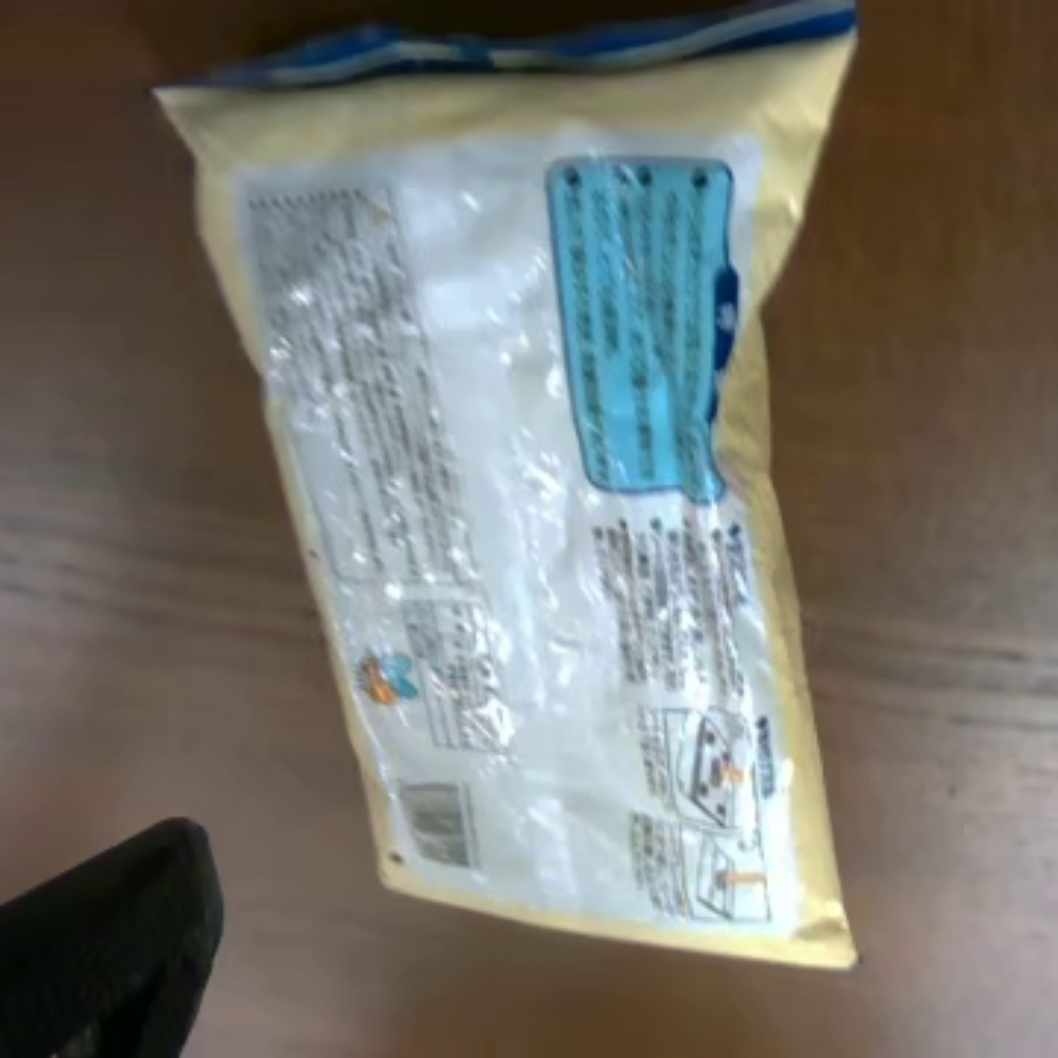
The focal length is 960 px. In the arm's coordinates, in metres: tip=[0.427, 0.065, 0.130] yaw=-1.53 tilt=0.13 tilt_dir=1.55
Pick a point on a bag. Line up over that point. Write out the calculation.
Bag: at (501, 210)
Where the gripper would land: (740, 504)
Error right in the image ≈ -0.044 m
Error up in the image ≈ 0.053 m
Image right, in the arm's axes = (cos(yaw), sin(yaw)) = (cos(-1.53), sin(-1.53)) = (0.041, -0.999)
Image up, in the arm's axes = (-sin(yaw), cos(yaw)) = (0.999, 0.041)
Move = error right × image right + error up × image up = -0.044 × (0.041, -0.999) + 0.053 × (0.999, 0.041) = (0.051, 0.046) m
Target = tip + move = (0.427, 0.065) + (0.051, 0.046) = (0.478, 0.111) m
Length of the move = √(0.051² + 0.046²) = 0.069 m
Already lined up (within 0.02 m)? 0.069 ≥ 0.02, so no
